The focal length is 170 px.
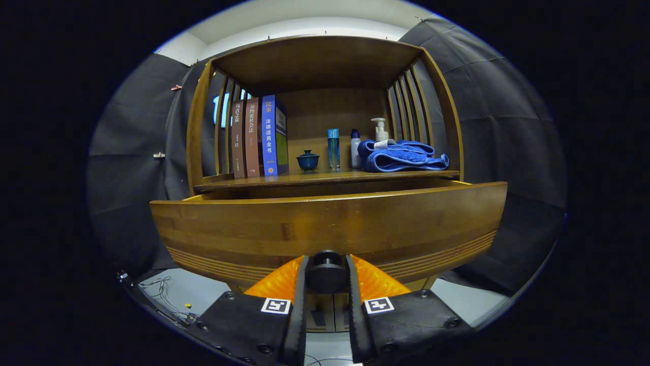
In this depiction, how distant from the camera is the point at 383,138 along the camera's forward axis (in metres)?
0.49

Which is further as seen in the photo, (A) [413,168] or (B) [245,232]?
(A) [413,168]

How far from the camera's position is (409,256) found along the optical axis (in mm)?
142

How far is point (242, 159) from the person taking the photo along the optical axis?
1.337ft

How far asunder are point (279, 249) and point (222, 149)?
15.73 inches

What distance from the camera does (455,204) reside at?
0.443 ft

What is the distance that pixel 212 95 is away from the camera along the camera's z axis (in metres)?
0.76

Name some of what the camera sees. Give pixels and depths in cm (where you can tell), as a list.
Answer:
- wooden drawer (325, 229): 13.7 cm
- tall blue bottle (333, 147): 49.1 cm
- small teal lidded cup (307, 160): 47.9 cm
- folded blue towel (401, 156): 29.4 cm
- pump bottle (380, 130): 49.6 cm
- white bottle (355, 150)

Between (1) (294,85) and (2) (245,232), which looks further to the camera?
(1) (294,85)

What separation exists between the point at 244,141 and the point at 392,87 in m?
0.56

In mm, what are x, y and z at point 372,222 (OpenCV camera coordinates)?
(37, 32, 136)

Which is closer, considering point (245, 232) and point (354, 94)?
point (245, 232)

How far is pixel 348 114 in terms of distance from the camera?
561mm

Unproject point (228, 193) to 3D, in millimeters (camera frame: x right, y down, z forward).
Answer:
(-199, 8, 287)

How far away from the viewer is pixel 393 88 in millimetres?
463

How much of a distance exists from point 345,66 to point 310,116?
0.25 metres

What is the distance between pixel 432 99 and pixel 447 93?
2.522 ft

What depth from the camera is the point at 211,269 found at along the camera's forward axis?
143 millimetres
